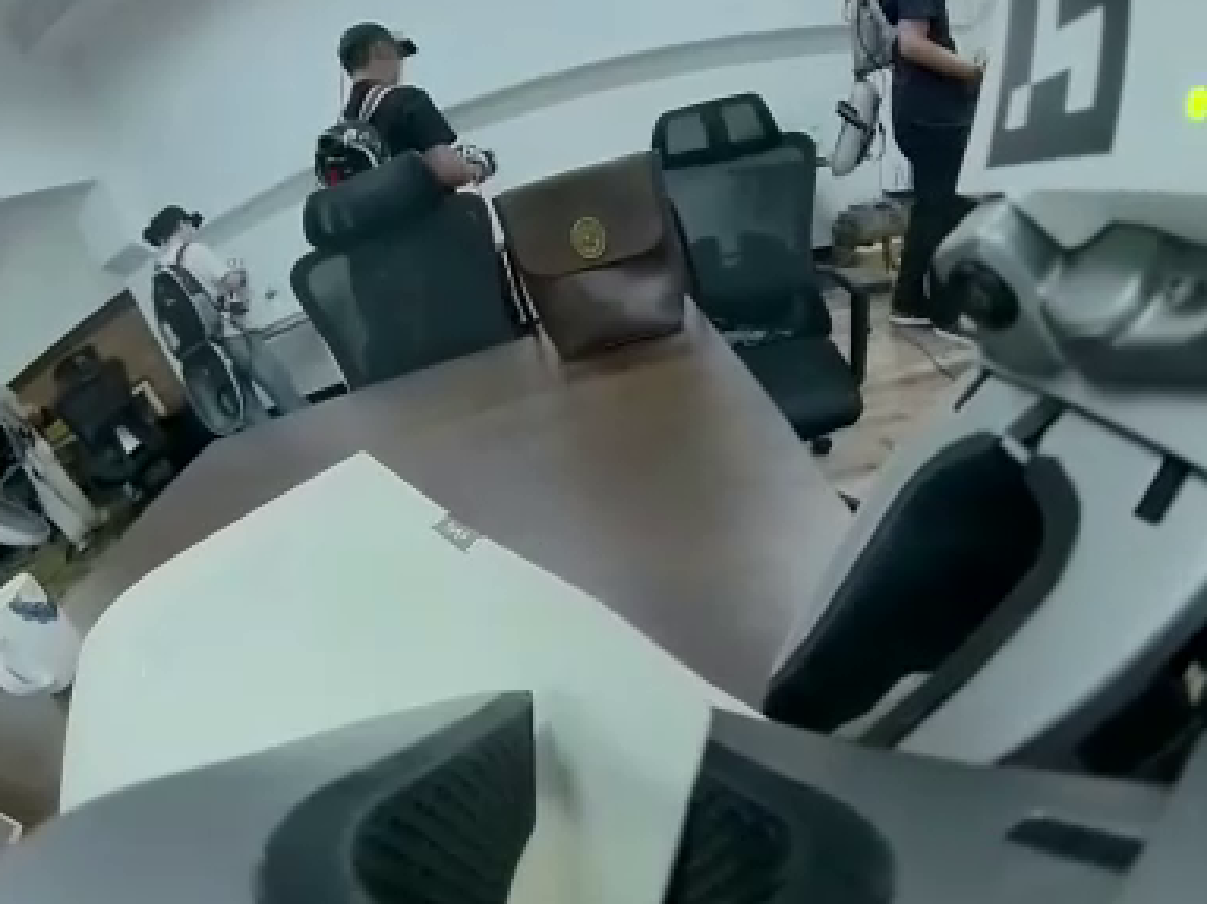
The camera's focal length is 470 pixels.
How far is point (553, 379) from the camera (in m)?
0.482
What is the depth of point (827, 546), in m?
0.219
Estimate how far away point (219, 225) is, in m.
2.485
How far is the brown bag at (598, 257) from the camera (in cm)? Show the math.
Physical size ≈ 18.0 cm
Edge pixels: (573, 170), (622, 340)
Apparent size = √((622 - 573)² + (340 - 170)²) = 177 px
Distance = focal length × physical size / apparent size = 470 × 18.0 / 177 = 47.8 cm
